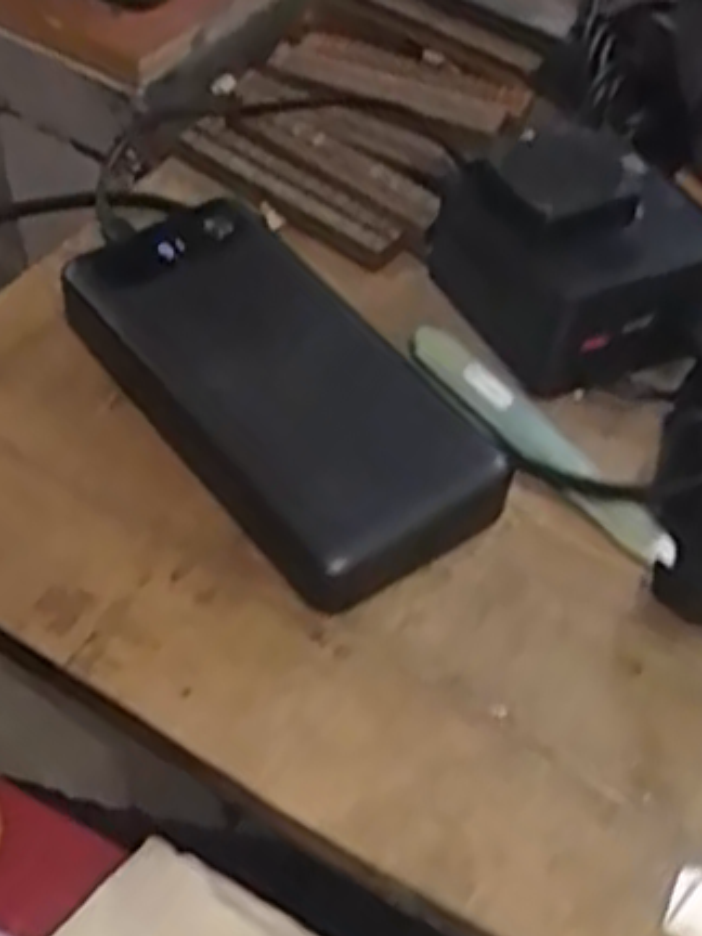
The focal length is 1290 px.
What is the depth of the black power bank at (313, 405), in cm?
41.5
